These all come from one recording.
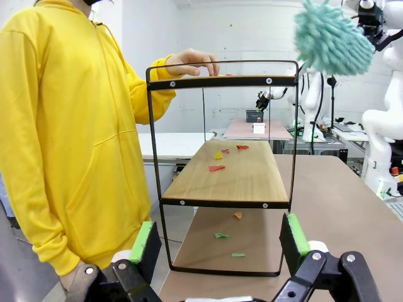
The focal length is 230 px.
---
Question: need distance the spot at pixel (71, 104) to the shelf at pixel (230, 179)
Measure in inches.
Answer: 13.2

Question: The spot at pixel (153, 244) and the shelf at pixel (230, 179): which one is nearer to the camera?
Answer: spot at pixel (153, 244)

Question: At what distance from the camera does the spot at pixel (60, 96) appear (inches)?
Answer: 14.2

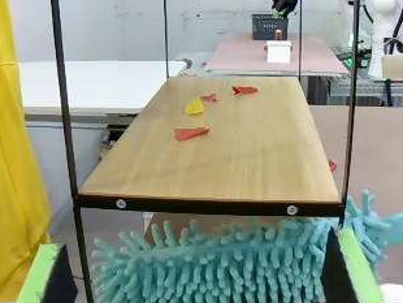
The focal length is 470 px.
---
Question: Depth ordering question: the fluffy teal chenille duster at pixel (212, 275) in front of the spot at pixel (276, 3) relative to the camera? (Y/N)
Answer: Y

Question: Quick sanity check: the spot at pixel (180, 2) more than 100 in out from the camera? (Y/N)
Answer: Y

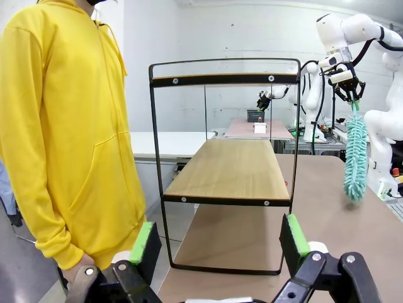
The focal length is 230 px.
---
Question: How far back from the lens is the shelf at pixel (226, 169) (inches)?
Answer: 17.9

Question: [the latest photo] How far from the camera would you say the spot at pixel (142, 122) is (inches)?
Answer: 89.6

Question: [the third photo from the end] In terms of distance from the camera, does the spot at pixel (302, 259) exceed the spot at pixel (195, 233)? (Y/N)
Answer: N

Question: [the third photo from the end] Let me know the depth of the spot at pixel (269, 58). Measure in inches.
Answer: 126.4

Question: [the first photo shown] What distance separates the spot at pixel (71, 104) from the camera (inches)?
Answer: 15.1

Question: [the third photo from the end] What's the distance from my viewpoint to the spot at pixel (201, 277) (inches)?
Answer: 14.9

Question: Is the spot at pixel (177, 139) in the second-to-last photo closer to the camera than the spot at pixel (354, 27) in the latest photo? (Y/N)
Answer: Y

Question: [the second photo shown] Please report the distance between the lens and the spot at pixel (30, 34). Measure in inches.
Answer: 82.5

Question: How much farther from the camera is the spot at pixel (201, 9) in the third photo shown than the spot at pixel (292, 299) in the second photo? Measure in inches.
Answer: 105.6

